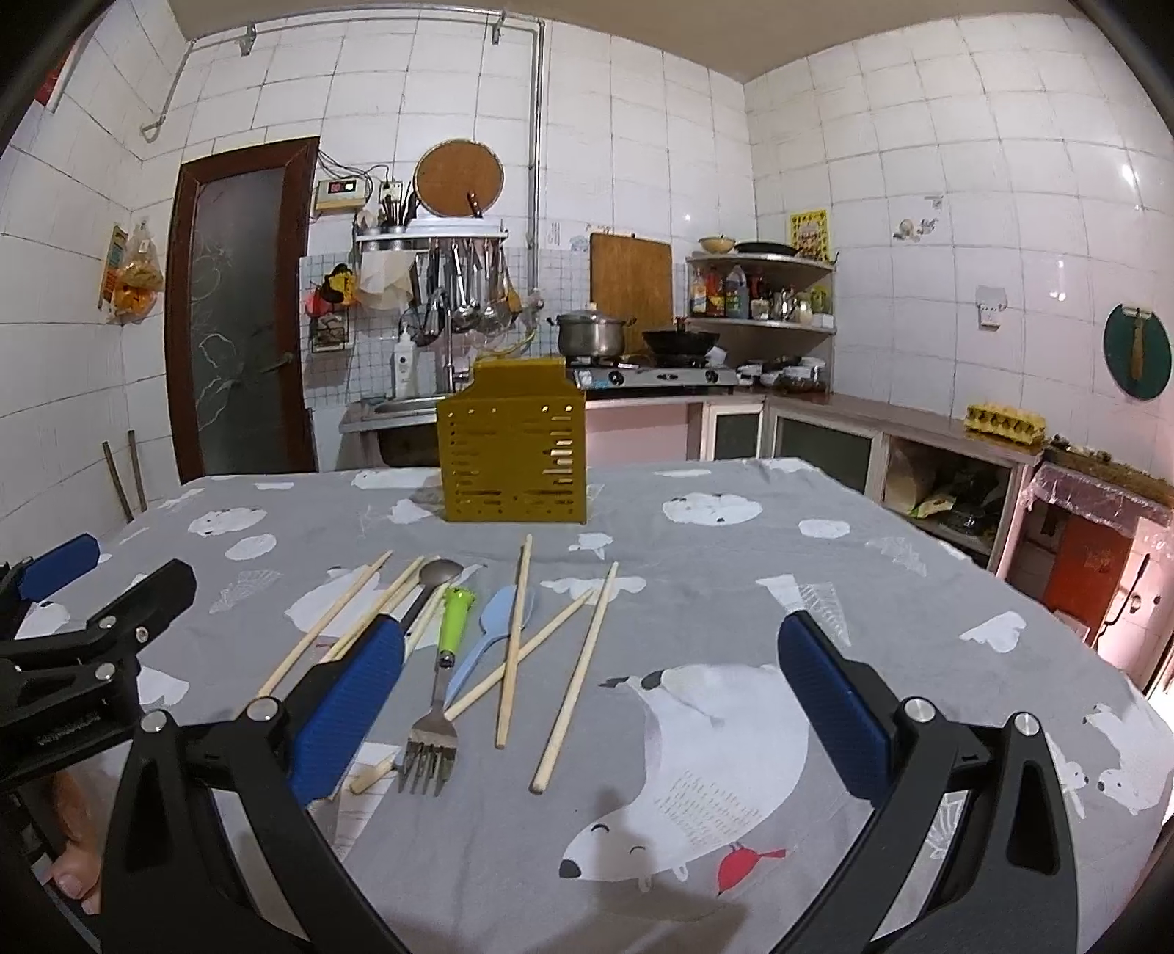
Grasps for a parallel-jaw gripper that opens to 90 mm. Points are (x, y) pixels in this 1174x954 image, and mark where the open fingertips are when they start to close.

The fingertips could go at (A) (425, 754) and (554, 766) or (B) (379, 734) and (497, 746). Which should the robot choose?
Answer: B

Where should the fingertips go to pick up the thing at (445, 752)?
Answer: [[391, 727], [491, 749]]

